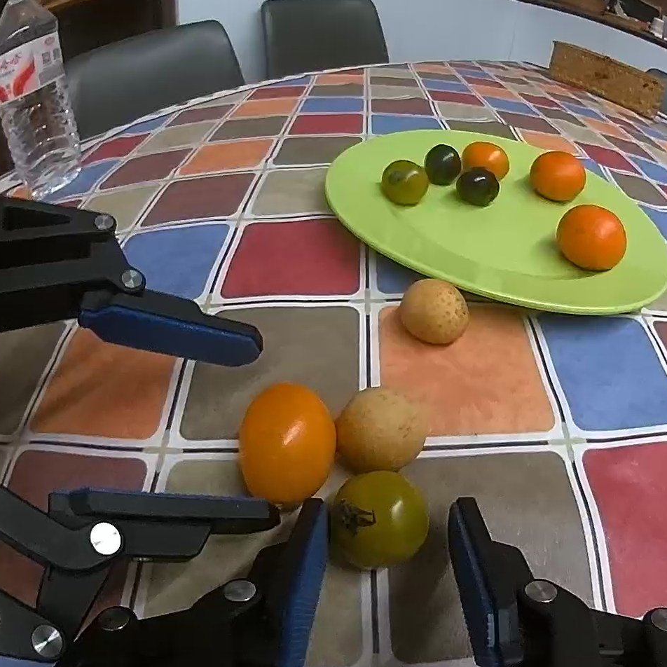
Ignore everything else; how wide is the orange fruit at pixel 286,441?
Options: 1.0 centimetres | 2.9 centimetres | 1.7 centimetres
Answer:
2.9 centimetres
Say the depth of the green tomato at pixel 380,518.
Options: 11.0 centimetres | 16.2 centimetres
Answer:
11.0 centimetres
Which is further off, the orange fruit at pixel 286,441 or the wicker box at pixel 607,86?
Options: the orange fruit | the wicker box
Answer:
the wicker box
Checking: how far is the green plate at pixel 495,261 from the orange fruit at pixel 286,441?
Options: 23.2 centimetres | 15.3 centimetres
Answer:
15.3 centimetres
